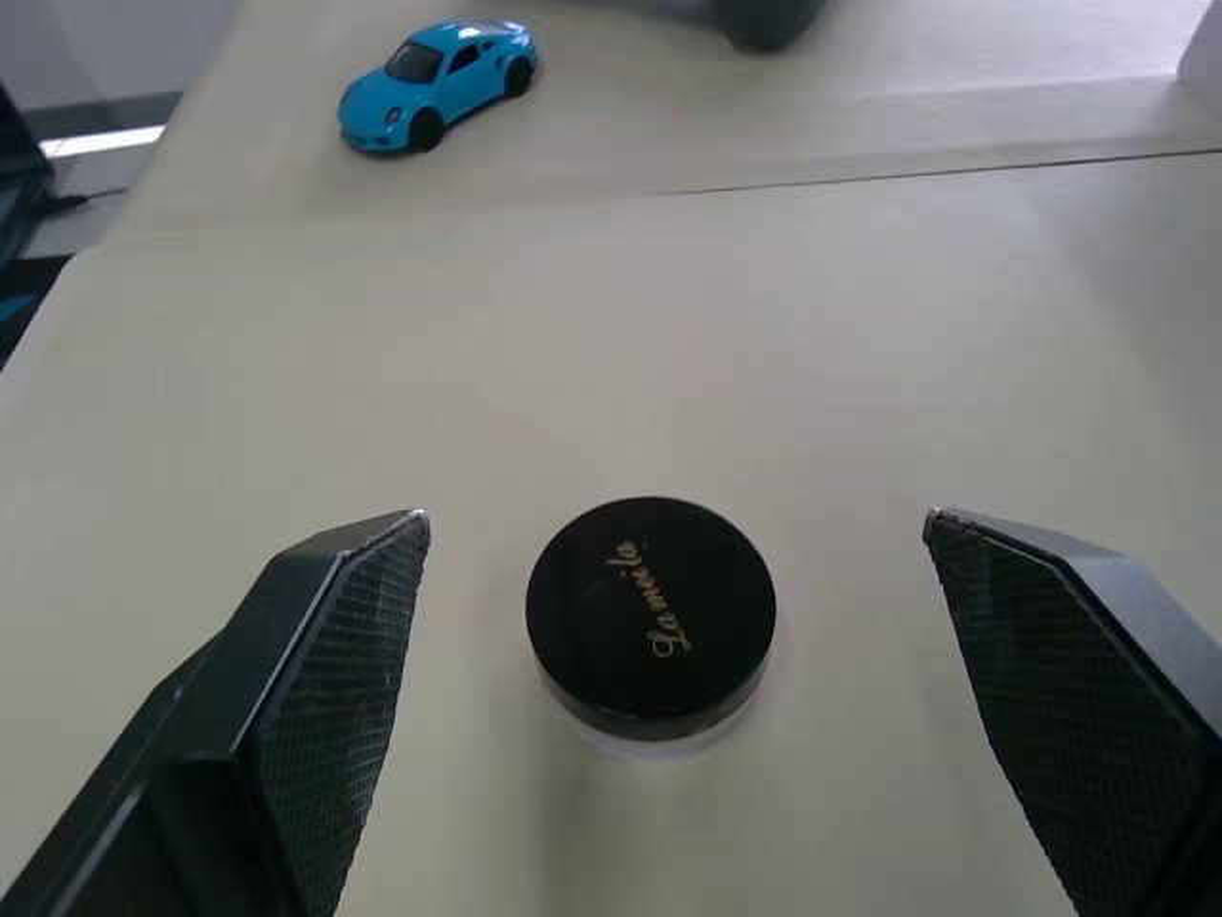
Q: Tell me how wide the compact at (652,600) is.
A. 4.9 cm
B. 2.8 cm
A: A.
